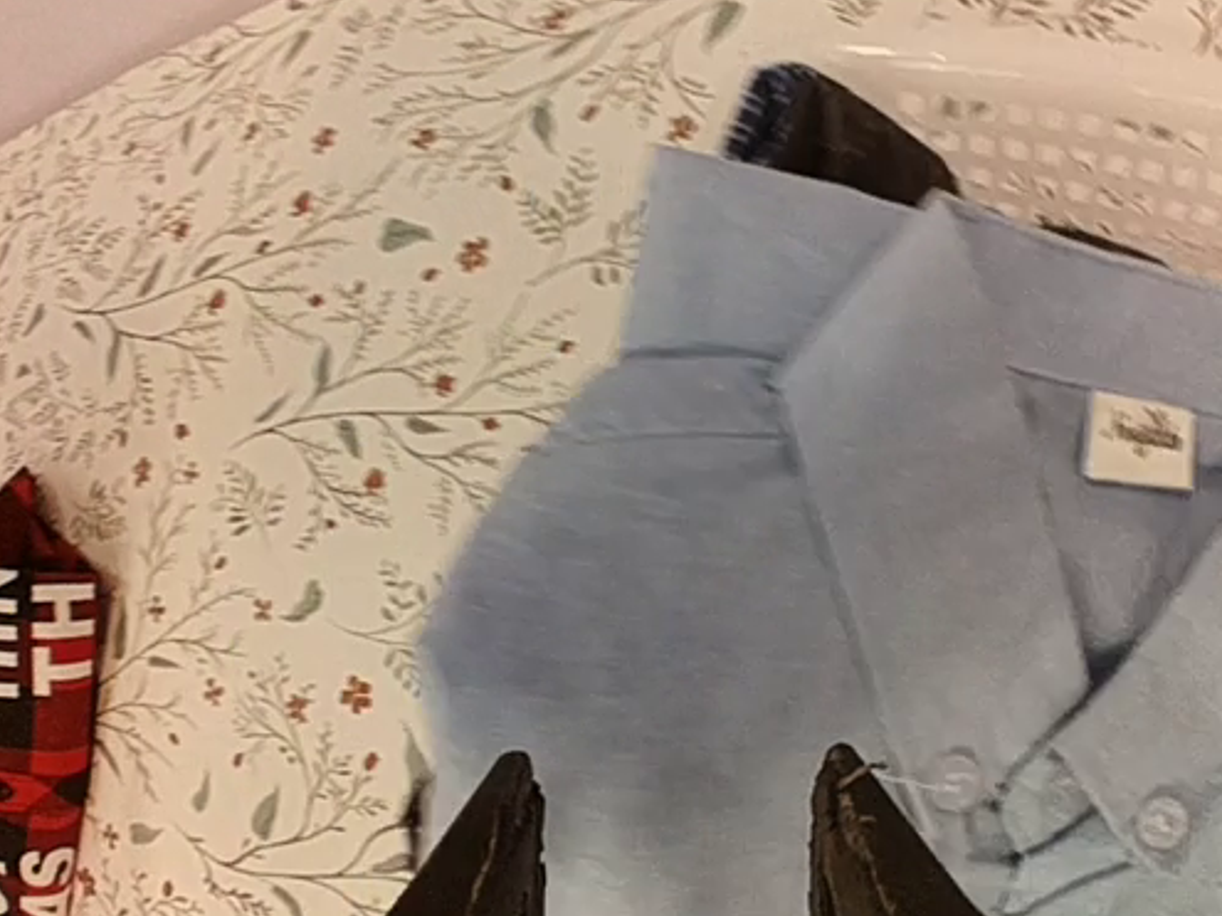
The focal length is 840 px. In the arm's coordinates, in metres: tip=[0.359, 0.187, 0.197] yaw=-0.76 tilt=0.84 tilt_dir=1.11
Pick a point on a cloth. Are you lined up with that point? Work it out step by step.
Cloth: at (3, 606)
Going straight down, the gripper lands at: (850, 690)
Offset right in the picture ~ -0.387 m
Offset up in the picture ~ 0.015 m
Picture right, in the arm's axes = (cos(yaw), sin(yaw)) = (cos(-0.76), sin(-0.76)) = (0.725, -0.689)
Picture up, in the arm's axes = (-sin(yaw), cos(yaw)) = (0.689, 0.725)
Move = offset right * picture right + offset up * picture up = -0.387 * (0.725, -0.689) + 0.015 * (0.689, 0.725) = (-0.270, 0.278) m
Target = tip + move = (0.359, 0.187) + (-0.270, 0.278) = (0.089, 0.465) m
Distance to move = sqrt((-0.270)**2 + 0.278**2) = 0.388 m
Lined up (within 0.02 m)? 0.388 >= 0.02, so no
